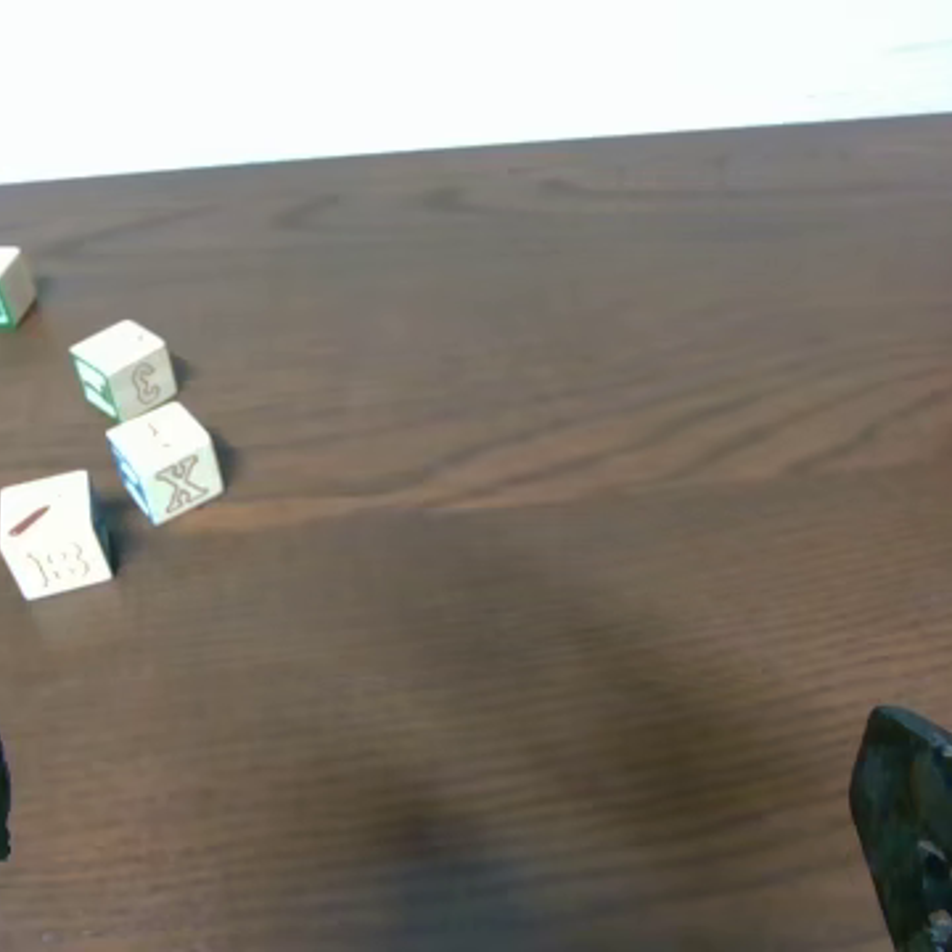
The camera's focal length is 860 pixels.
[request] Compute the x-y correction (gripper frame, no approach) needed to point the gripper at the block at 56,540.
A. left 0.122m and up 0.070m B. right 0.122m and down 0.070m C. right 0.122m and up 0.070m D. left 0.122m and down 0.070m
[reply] D
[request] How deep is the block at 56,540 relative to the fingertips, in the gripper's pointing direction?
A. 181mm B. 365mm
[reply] A
